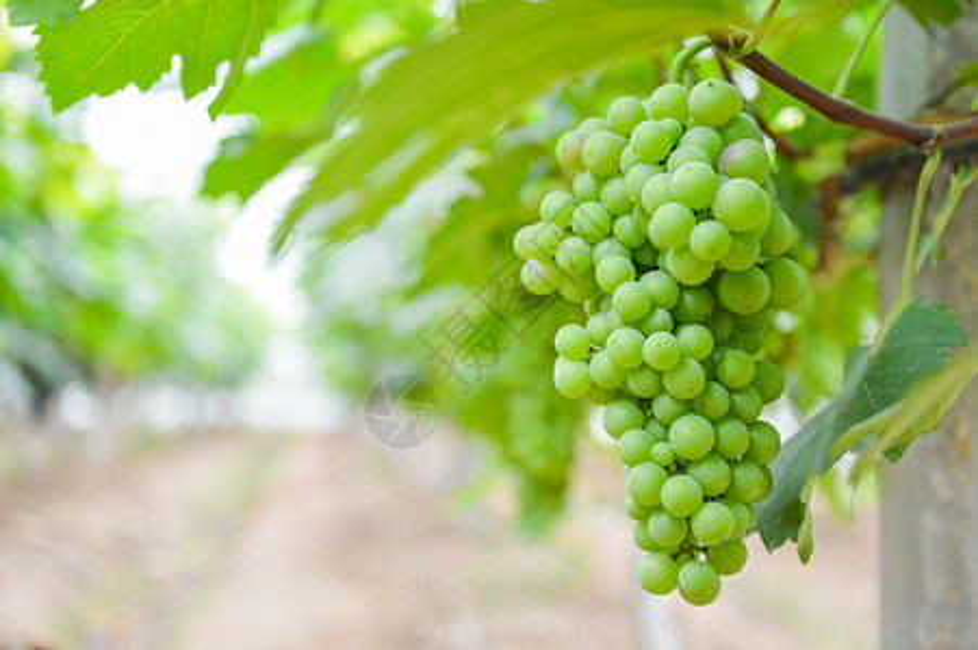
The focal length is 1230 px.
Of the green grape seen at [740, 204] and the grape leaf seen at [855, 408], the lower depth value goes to the green grape.
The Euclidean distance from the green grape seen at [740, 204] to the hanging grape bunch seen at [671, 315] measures 0.055m.
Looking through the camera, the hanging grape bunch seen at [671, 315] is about 0.435m away.
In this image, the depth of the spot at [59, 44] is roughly 0.502m.
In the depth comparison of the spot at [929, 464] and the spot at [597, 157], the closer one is the spot at [597, 157].
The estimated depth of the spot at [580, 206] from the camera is 0.449m.
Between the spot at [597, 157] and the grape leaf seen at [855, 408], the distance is 0.136m.
